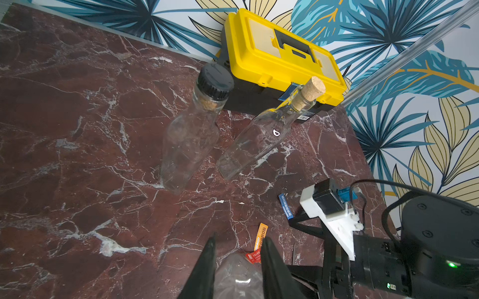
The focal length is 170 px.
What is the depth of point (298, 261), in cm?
40.0
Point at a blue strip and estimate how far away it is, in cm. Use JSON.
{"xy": [285, 207], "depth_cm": 44.4}
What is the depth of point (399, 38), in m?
0.610
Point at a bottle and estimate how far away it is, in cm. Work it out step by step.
Position in the image: (192, 134)
Edges: (176, 117), (216, 141)
Apparent span = sqrt((216 - 176)^2 + (141 - 117)^2) = 47 px
Physical span ≈ 5.2 cm
Distance from the camera = focal length * physical span / apparent span = 170 * 5.2 / 47 = 18.8 cm
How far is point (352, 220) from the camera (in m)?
0.218
